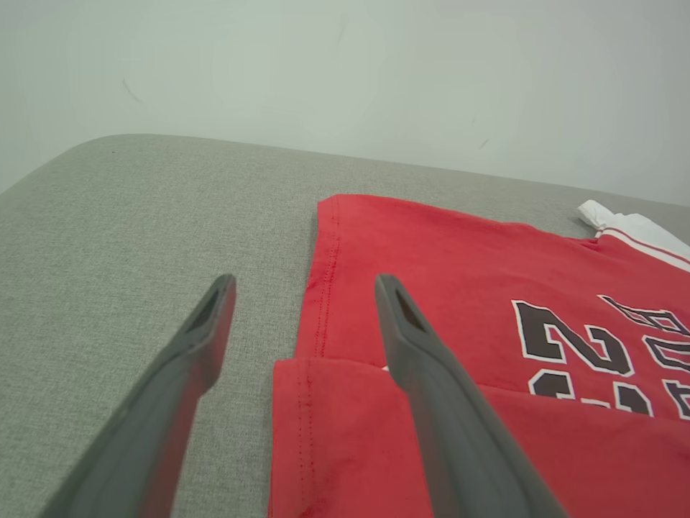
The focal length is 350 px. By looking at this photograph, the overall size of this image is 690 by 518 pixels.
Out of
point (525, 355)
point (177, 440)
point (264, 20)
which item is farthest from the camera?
point (264, 20)

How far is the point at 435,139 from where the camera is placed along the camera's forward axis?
23.31 inches

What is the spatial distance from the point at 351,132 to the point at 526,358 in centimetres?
43.9

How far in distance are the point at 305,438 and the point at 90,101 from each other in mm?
596

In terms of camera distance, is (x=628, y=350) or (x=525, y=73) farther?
(x=525, y=73)

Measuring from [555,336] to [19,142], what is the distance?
2.517 ft

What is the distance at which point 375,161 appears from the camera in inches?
17.75

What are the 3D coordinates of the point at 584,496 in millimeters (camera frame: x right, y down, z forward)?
(117, 116, 185)

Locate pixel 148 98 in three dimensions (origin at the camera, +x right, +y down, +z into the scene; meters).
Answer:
(-0.301, -0.247, 0.497)

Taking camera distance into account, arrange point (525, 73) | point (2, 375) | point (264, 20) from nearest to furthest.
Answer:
point (2, 375) → point (264, 20) → point (525, 73)

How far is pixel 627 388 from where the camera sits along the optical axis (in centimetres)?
23.3

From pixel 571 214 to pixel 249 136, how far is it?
0.449m

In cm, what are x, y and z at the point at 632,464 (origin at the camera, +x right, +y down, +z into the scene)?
(15.2, 10.9, 20.1)

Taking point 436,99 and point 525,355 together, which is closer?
point 525,355

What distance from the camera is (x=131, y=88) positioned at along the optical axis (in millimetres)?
485

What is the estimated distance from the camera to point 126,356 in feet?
0.610

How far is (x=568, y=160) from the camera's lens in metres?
0.639

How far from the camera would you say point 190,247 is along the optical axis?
256 mm

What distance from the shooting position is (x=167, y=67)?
1.560ft

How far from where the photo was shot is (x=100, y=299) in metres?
0.208

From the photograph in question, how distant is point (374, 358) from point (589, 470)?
0.398ft

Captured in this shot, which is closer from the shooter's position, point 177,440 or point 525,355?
point 177,440

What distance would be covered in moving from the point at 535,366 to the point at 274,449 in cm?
16.6
